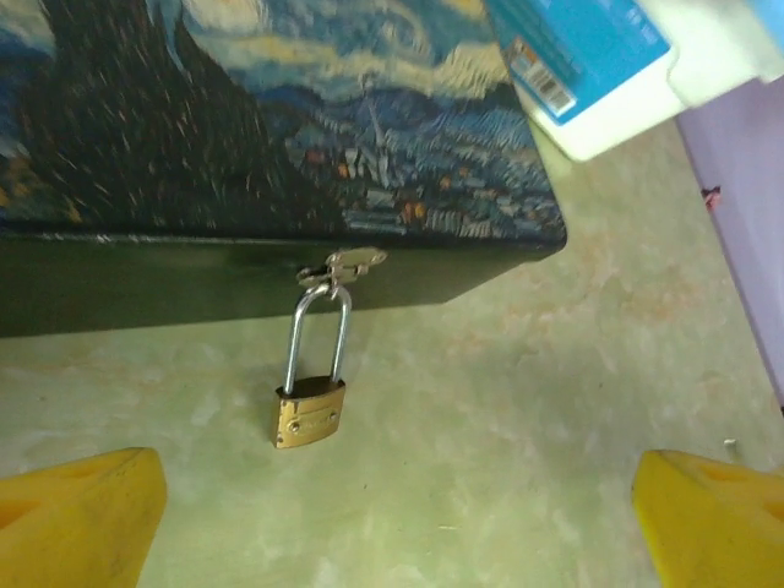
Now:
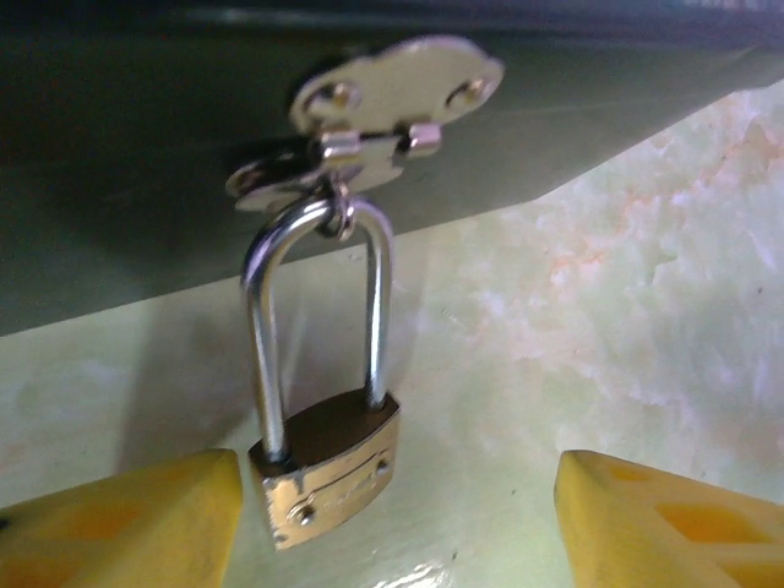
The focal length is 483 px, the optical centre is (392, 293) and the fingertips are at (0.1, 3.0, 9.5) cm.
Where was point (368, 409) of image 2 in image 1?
[330, 382]
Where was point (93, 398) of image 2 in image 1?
[204, 360]
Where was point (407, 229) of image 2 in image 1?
[364, 307]
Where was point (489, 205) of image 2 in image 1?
[412, 301]
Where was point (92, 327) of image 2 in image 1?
[208, 328]
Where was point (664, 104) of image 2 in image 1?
[477, 267]
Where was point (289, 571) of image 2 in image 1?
[280, 465]
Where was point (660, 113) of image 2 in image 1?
[482, 267]
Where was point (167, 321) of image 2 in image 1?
[240, 331]
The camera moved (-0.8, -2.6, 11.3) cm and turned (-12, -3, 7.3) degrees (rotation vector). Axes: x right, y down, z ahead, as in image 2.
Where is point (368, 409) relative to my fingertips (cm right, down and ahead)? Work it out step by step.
In image 1: (330, 382)
Lens distortion: small
With the camera's turn undone = (330, 382) rotated by (12, 3, -7.3) degrees = (362, 285)
Shift in y = 285 - 409 = -124 px
Pixels from centre = 285 - 293 = -8 px
Depth = (focal length * move down - pixels from centre * move ahead) / shift = (483 * (-2.6) - (-8) * 11.3) / (-124) = (-1255.8 - (-90.4)) / (-124) = -1165.4 / (-124) = 9.4 cm
Right of the camera = (x - centre x) * depth / focal length = (368 - 392) * 9.4 / 483 = -0.5 cm
Down from the camera = (y - centre y) * depth / focal length = (409 - 293) * 9.4 / 483 = 2.3 cm
From the fingertips = (right, down, depth) - fingertips = (-0.5, 2.3, 9.4) - (0.1, 3.0, 9.5) = (-0.6, -0.7, -0.1) cm
Would closing now pinch that exact spot? yes
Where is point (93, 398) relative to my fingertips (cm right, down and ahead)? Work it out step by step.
In image 1: (204, 360)
Lens distortion: small
With the camera's turn undone = (204, 360) rotated by (12, 3, -7.3) degrees = (238, 279)
Shift in x = 238 - 93 = 145 px
Pixels from centre = 238 - 392 = -154 px
Depth = (focal length * move right - pixels from centre * move ahead) / shift = (483 * (-0.8) - (-154) * 11.3) / 145 = (-386.4 - (-1740.2)) / 145 = 1353.8 / 145 = 9.3 cm
Right of the camera = (x - centre x) * depth / focal length = (93 - 392) * 9.3 / 483 = -5.8 cm
Down from the camera = (y - centre y) * depth / focal length = (398 - 293) * 9.3 / 483 = 2.0 cm
From the fingertips = (right, down, depth) - fingertips = (-5.8, 2.0, 9.3) - (0.1, 3.0, 9.5) = (-5.9, -1.0, -0.2) cm
Would closing now pinch that exact spot? no
